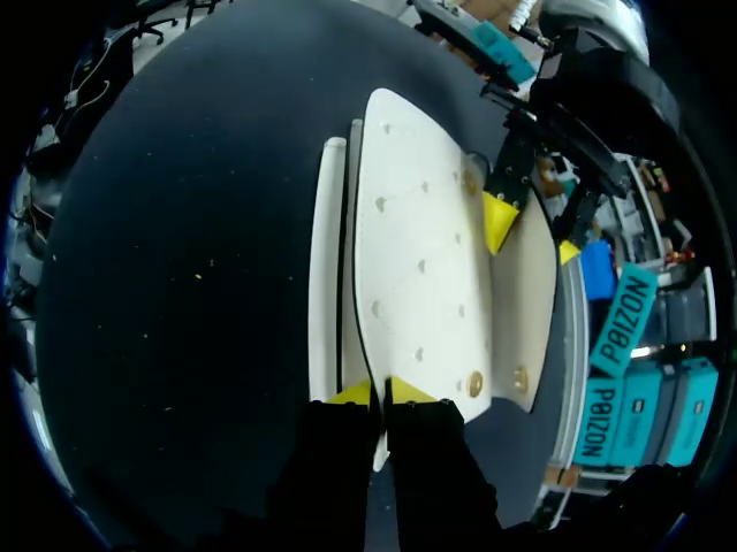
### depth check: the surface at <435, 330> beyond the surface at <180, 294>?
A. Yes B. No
A.

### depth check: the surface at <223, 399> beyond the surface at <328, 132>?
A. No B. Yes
A.

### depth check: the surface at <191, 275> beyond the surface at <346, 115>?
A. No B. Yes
A.

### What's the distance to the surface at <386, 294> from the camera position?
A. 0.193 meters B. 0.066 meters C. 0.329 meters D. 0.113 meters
D.

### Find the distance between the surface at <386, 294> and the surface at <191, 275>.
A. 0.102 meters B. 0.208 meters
A.

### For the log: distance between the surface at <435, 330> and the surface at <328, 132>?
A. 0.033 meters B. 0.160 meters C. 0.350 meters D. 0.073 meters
B.

